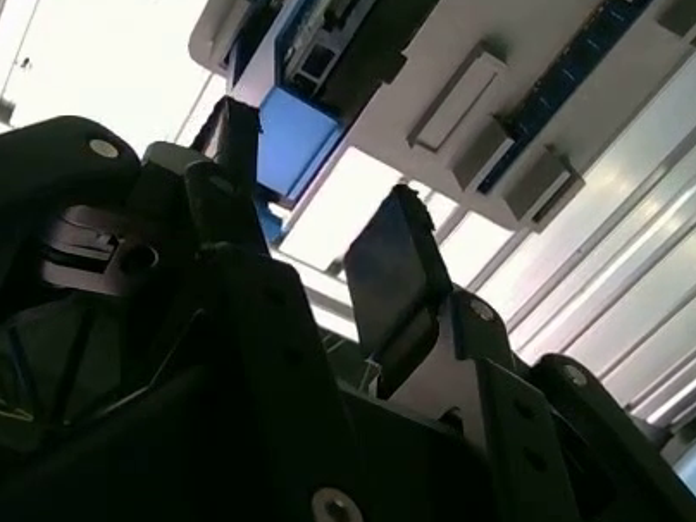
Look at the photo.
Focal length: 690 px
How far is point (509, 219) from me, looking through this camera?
Around 382mm
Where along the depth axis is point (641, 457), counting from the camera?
Around 111mm
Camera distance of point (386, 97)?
Around 331mm
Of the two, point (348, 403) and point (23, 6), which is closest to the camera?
Point (348, 403)
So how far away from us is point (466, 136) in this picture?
Around 346mm
